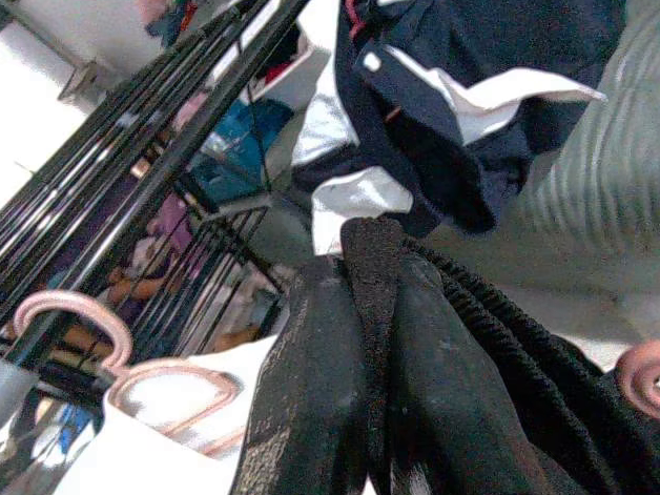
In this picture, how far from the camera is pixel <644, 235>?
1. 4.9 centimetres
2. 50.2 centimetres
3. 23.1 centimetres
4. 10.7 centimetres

2. 50.2 centimetres

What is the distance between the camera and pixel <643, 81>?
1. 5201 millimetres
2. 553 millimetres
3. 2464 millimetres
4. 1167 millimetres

2. 553 millimetres

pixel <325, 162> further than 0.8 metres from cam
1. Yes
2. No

2. No

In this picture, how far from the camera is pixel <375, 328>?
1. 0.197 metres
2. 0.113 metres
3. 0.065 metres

3. 0.065 metres

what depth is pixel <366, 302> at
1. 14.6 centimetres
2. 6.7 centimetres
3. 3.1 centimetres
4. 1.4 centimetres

2. 6.7 centimetres

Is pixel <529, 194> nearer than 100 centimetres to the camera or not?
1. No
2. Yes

2. Yes

